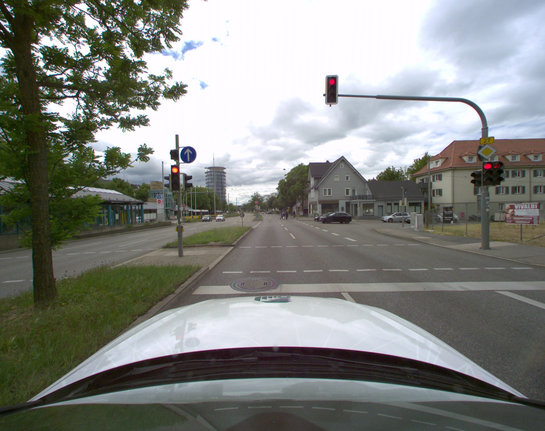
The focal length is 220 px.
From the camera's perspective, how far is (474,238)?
10.6 meters

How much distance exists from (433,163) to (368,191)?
15.1 metres

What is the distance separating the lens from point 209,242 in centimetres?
1015

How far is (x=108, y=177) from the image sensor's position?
3.58m

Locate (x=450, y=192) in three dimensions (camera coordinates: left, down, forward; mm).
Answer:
(-32100, -4153, 40431)

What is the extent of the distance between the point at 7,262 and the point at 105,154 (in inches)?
357

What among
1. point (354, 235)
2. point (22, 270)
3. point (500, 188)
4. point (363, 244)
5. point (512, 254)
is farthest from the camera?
point (500, 188)

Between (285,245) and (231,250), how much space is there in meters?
2.73

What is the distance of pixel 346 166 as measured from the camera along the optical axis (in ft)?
143

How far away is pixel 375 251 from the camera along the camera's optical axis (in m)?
8.63

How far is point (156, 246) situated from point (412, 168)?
65305 mm

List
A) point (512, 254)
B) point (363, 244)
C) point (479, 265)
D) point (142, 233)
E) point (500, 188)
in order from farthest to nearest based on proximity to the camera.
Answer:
1. point (500, 188)
2. point (142, 233)
3. point (363, 244)
4. point (512, 254)
5. point (479, 265)

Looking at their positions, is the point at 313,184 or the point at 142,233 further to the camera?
the point at 313,184

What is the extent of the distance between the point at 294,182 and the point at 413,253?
5325cm

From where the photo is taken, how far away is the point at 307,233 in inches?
635

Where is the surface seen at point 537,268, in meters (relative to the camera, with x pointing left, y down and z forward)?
(-6.89, 1.37, 5.89)

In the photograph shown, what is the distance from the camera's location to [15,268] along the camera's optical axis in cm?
723

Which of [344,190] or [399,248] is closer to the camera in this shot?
[399,248]

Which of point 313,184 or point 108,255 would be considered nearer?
point 108,255

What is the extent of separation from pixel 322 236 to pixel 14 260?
1438 centimetres

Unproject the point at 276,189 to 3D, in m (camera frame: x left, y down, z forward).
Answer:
(-0.96, -7.49, 63.96)

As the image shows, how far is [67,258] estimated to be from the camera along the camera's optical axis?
867 centimetres

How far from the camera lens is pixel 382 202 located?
39.8 meters
